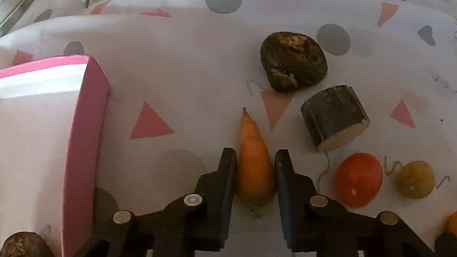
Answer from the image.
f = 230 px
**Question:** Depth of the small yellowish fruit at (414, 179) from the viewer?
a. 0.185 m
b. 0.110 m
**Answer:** b

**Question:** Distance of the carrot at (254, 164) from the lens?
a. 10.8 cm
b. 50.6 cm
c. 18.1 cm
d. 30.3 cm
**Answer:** a

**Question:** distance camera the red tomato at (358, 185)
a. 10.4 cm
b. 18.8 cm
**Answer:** a

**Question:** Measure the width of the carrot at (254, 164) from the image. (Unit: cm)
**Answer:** 1.7 cm

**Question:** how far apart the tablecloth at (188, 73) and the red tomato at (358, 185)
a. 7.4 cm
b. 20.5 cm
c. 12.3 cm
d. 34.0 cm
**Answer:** c

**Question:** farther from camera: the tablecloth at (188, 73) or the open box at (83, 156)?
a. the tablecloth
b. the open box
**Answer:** a

